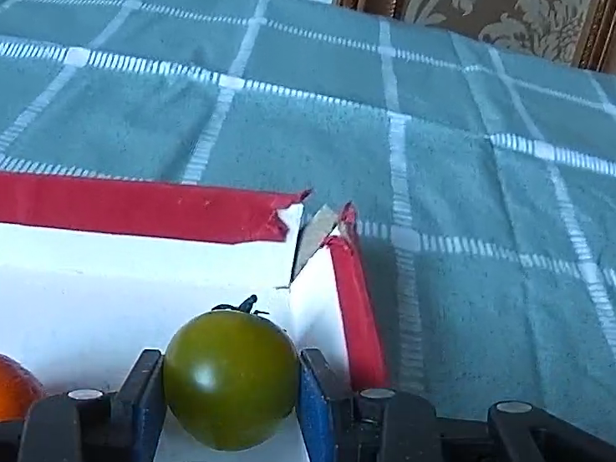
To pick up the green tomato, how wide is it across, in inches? 1.1 inches
